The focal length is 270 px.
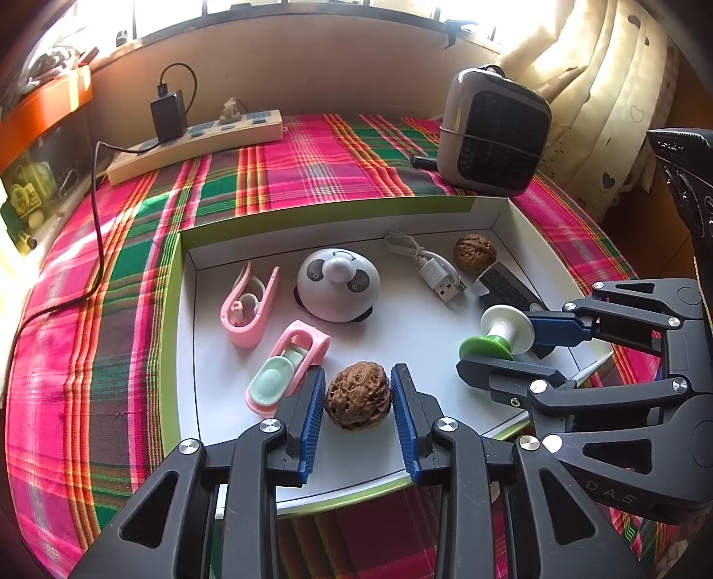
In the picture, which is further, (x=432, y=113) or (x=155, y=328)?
(x=432, y=113)

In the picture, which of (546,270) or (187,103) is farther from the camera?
(187,103)

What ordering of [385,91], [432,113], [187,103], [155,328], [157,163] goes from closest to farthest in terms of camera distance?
[155,328], [157,163], [187,103], [385,91], [432,113]

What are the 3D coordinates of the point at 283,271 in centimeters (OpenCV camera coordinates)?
(-4.5, -1.9, 16.4)

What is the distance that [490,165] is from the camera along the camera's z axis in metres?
0.227

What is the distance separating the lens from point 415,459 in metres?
0.069

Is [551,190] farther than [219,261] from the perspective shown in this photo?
Yes

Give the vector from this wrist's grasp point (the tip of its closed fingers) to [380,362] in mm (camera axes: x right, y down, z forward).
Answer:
(12, -4, 7)

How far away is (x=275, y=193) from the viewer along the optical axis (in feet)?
0.712

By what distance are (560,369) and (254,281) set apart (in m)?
0.201

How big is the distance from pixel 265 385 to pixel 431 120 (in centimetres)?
54.2

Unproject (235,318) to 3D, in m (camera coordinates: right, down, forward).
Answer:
(-0.060, 0.008, 0.127)

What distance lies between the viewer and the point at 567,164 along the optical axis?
1.606 ft

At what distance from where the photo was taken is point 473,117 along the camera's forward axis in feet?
0.627

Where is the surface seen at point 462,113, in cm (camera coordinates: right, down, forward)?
(9.6, -17.2, 19.2)

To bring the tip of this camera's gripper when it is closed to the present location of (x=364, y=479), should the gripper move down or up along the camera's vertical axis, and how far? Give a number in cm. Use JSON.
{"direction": "down", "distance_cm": 4.3}

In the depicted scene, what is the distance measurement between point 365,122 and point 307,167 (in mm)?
200

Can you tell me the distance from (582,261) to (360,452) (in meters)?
0.292

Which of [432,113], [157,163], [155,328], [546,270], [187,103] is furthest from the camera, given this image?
[432,113]

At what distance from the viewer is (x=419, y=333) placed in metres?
0.150

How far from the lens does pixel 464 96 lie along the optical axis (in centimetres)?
18.1

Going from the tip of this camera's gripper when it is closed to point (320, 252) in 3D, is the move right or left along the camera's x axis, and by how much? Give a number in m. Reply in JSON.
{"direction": "left", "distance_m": 0.020}

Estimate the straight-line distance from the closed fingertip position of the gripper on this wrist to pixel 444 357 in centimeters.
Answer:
5.0

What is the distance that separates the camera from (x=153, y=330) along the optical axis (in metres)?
0.133

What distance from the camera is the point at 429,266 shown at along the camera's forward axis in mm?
164

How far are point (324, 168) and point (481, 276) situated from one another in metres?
0.186

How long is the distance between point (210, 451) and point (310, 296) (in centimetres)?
9.3
